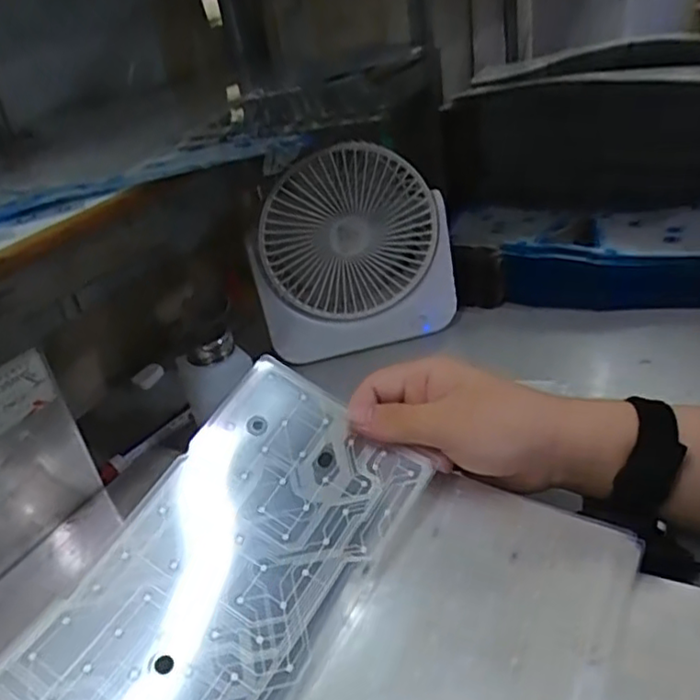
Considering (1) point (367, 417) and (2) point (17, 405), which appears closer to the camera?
(1) point (367, 417)

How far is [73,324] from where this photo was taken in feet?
2.243

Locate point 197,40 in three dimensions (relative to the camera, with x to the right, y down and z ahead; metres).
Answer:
(-0.183, -0.369, 0.764)

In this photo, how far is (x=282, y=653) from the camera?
11.84 inches

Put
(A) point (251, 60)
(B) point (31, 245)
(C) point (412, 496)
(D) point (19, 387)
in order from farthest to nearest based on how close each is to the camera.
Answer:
(A) point (251, 60)
(D) point (19, 387)
(C) point (412, 496)
(B) point (31, 245)

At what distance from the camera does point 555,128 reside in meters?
0.792

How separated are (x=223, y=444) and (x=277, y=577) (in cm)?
8.0

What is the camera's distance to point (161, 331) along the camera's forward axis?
752 millimetres

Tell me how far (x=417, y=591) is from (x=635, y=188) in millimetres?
644

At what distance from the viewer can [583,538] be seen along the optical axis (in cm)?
34.2

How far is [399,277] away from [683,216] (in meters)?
0.327

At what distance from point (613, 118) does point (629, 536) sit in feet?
1.813

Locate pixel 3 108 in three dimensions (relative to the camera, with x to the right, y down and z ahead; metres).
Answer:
(-0.312, -0.217, 0.576)

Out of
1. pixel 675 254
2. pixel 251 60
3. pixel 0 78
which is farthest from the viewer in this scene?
pixel 251 60

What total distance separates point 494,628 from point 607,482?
10.9 centimetres

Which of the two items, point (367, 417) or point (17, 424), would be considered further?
point (17, 424)

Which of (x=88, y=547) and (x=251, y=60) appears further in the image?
(x=251, y=60)

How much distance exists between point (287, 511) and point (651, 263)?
48.3 cm

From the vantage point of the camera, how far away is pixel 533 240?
0.695m

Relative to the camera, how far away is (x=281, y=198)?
0.567 metres

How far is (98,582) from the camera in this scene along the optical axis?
315 millimetres

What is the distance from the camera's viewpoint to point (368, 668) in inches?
11.60

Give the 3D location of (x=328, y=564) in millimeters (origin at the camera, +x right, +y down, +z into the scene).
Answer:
(-11, 110, 328)
